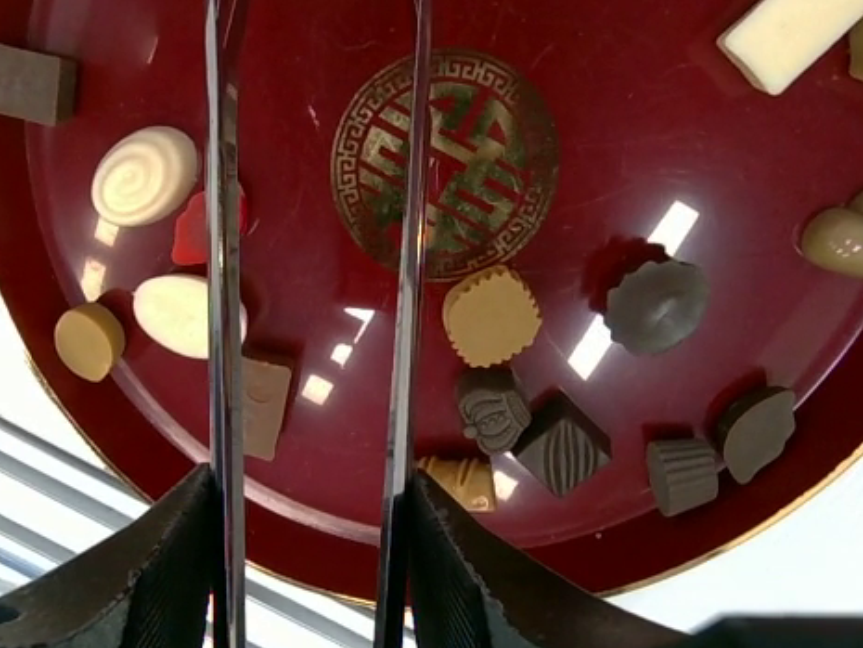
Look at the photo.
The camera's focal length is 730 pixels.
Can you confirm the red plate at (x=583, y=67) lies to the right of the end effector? Yep
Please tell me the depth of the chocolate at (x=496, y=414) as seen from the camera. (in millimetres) It's about 237 millimetres away.
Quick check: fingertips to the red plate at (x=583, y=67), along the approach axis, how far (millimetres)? Around 126 millimetres to go.
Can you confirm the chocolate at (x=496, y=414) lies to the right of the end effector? Yep
